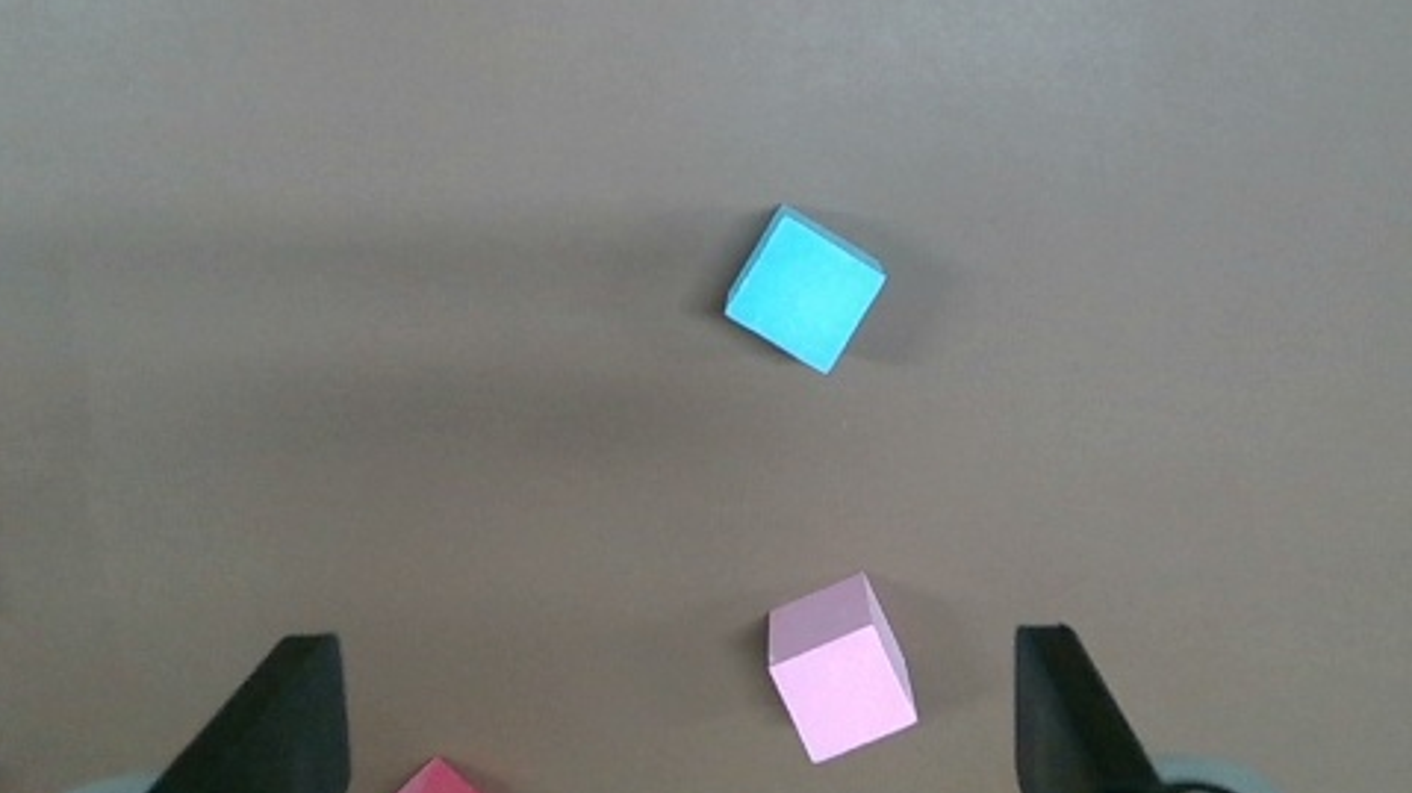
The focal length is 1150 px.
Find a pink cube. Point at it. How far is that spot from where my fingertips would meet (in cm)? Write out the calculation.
Where the fingertips would meet: pixel (683, 644), depth ≈ 16.4 cm
Pink cube: pixel (832, 652), depth ≈ 58.6 cm
Ahead = object depth - fingertip depth = 58.6 - 16.4 = 42.2 cm
Right of the fingertips ≈ 4.9 cm
Down from the fingertips ≈ 15.9 cm
Distance = √(ahead² + right² + down²) = √(42.2² + 4.9² + 15.9²) = 45.4 cm
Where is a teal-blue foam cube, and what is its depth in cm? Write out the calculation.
Pixel: (806, 284)
Edges: (749, 256), (858, 321)
Span in the image = √((858 - 749)² + (321 - 256)²) = 127 px
Physical span ≈ 6.3 cm
Depth = focal length × physical span / span in the image = 1150 × 6.3 / 127 = 57.0 cm
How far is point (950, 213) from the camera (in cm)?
62.1
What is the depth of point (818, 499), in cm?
64.1
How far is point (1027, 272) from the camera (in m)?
0.624
